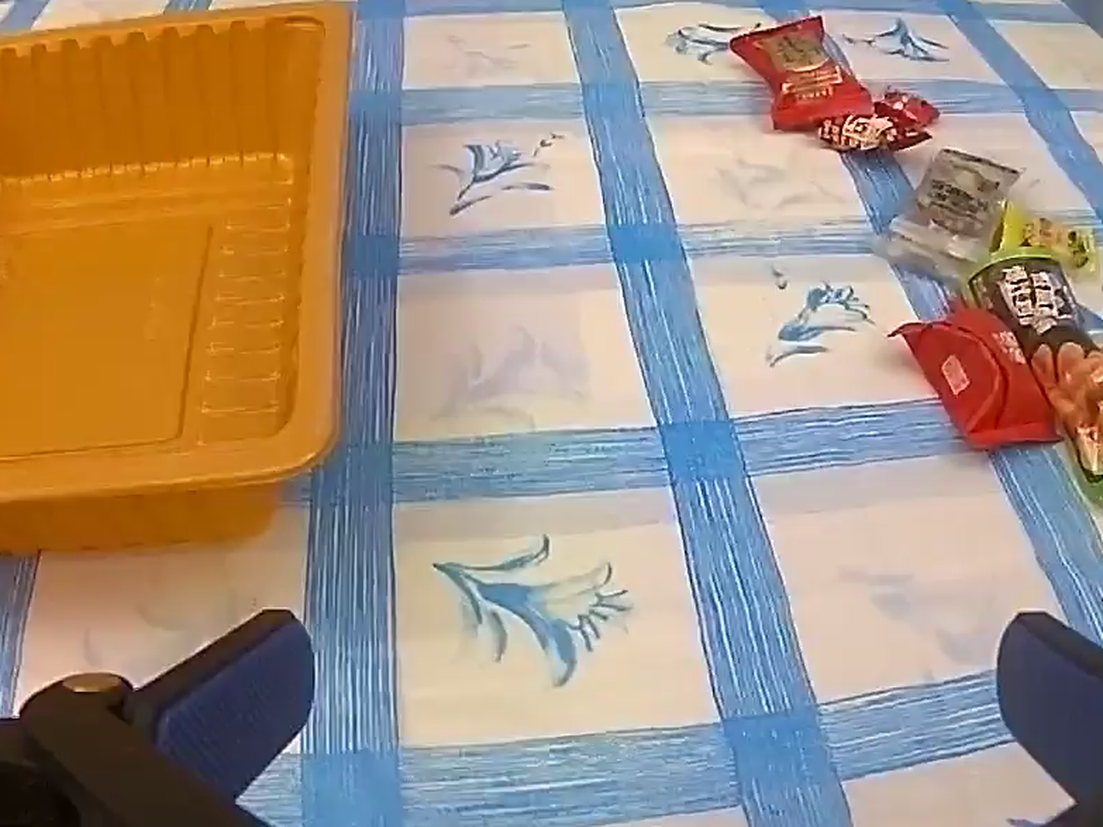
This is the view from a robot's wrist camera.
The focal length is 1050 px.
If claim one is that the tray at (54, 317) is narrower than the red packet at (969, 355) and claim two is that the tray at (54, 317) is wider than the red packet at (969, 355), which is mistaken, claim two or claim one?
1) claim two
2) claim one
2
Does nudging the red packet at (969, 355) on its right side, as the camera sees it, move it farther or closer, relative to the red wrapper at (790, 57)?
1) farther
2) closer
2
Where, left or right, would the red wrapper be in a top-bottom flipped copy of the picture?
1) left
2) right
2
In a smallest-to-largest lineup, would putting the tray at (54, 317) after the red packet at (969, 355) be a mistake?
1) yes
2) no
2
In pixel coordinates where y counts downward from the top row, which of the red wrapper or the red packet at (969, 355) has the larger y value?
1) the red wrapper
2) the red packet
2
